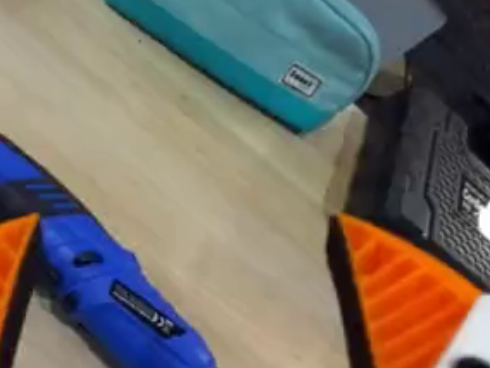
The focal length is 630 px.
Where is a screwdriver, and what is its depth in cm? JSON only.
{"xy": [87, 301], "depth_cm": 33.9}
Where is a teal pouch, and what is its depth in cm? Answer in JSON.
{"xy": [233, 6], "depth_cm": 46.2}
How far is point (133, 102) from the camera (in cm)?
45.4
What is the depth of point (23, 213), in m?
0.340
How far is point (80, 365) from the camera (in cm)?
36.2
